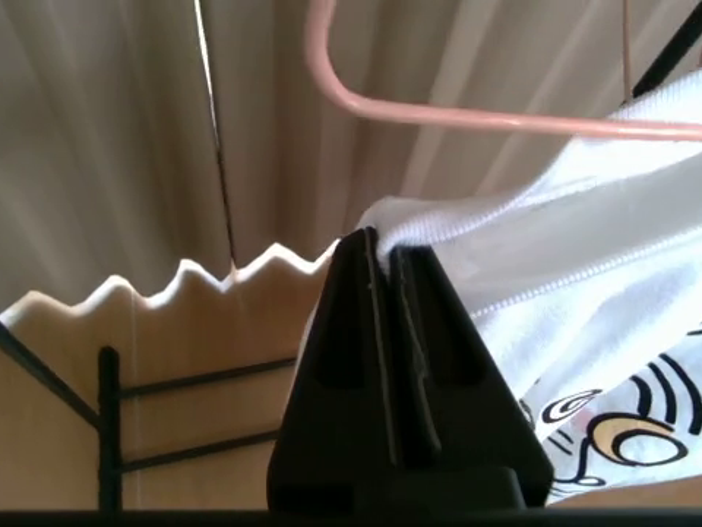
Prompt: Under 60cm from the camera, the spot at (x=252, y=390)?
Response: no

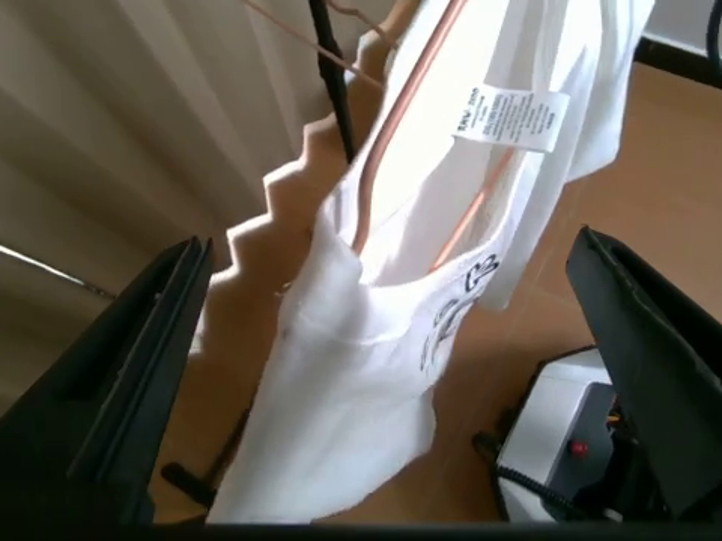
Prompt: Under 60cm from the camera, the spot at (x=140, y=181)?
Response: no

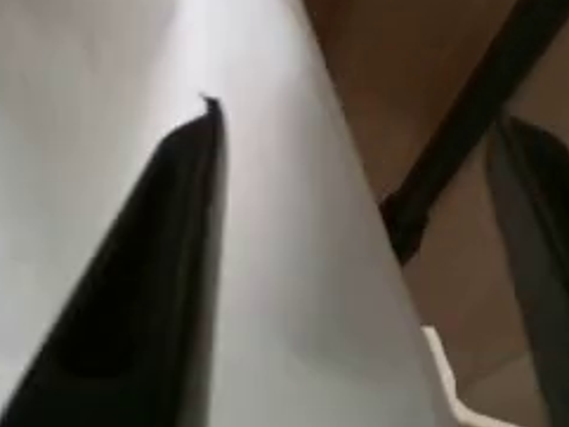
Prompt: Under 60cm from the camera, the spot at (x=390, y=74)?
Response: no

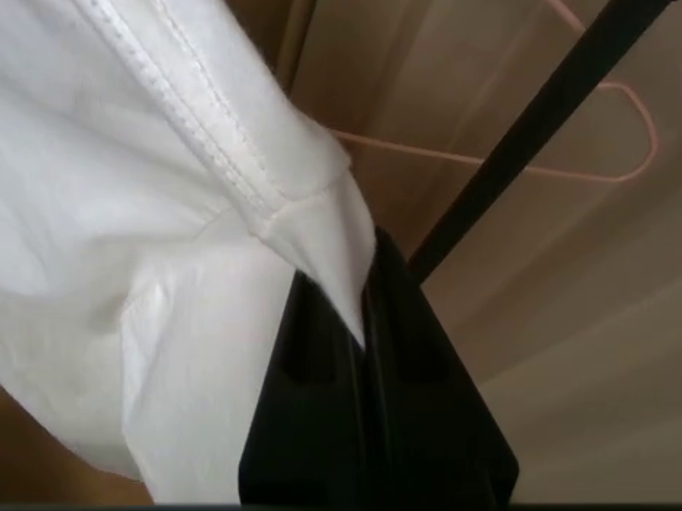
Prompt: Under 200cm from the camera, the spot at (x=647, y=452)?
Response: yes

